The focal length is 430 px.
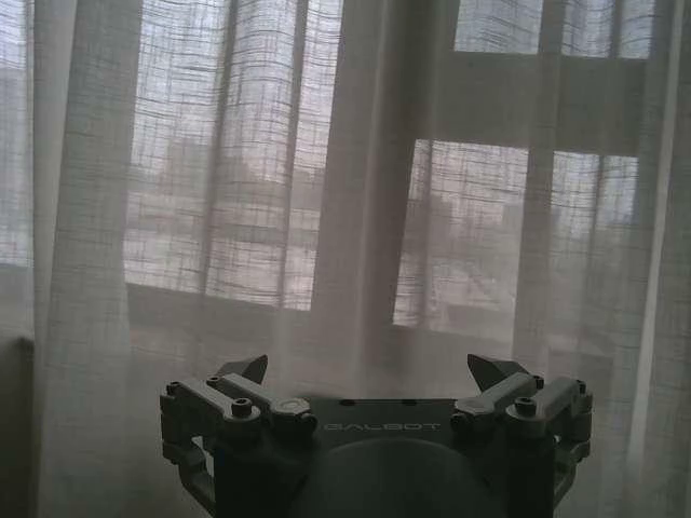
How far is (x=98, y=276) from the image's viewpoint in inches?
21.25

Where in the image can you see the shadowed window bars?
(561, 104)

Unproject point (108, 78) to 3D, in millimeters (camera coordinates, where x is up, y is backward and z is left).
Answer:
(234, -527, 296)

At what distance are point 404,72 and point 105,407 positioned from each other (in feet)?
1.827

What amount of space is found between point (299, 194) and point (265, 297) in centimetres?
13.2

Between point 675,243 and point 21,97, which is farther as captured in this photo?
point 21,97

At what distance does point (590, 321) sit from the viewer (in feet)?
1.474

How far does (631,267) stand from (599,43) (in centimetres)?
23.6

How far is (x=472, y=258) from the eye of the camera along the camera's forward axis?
1.724ft

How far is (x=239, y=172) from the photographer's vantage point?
0.501m

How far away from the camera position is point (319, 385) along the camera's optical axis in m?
0.554

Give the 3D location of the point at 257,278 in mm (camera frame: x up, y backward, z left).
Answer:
(-16, -511, 107)

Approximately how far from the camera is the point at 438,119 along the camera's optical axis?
19.67 inches

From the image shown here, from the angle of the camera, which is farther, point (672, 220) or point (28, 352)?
point (28, 352)

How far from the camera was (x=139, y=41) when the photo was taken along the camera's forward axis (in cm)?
53.6

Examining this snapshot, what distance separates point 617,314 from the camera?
445 mm

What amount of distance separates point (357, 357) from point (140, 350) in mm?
282
